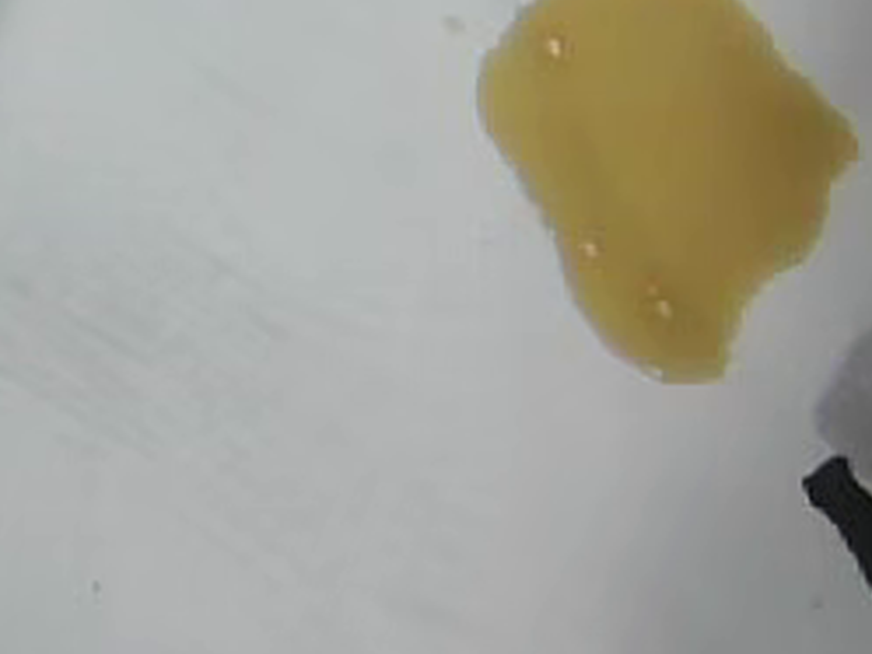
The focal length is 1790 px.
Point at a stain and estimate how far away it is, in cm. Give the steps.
Location: (677, 155)
Endpoints: (533, 2), (764, 278)
Apparent size = √((764 - 533)² + (278 - 2)²) = 360 px
Physical size ≈ 6.3 cm
Depth = focal length × physical size / apparent size = 1790 × 6.3 / 360 = 31.3 cm
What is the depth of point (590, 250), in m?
0.316
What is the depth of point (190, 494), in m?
0.401
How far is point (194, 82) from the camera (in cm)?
38.2
